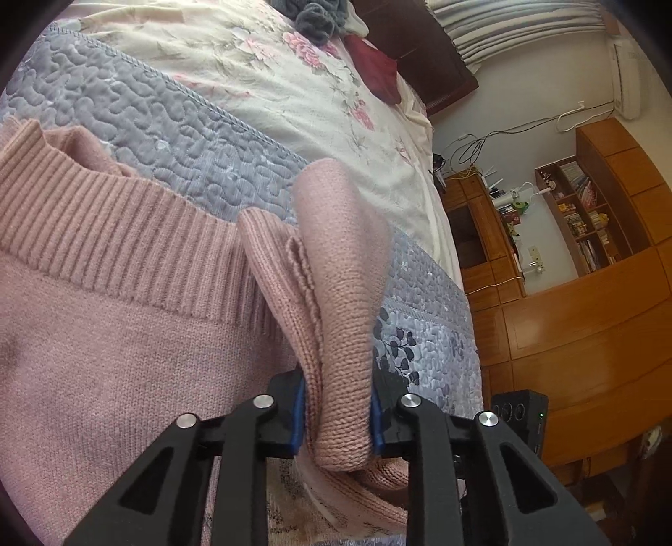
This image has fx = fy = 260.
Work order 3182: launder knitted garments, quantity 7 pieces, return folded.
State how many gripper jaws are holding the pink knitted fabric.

Two jaws.

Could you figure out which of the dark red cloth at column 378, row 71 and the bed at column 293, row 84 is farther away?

The dark red cloth.

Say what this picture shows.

A black two-jawed gripper is pinching part of a pink knitted garment that lies on a bed.

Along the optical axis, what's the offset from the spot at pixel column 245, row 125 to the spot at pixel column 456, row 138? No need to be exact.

138 cm.

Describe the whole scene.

A gripper holds a fold of a pink knitted garment on a bed covered with a grey quilted cover and a white floral fabric. To the right are wooden furniture, shelves holding small items, and some loose cables along a pale wall. A dark red cloth and a grey bundle lie toward the far side of the bed.

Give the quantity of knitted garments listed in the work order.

The work order lists 7 pieces.

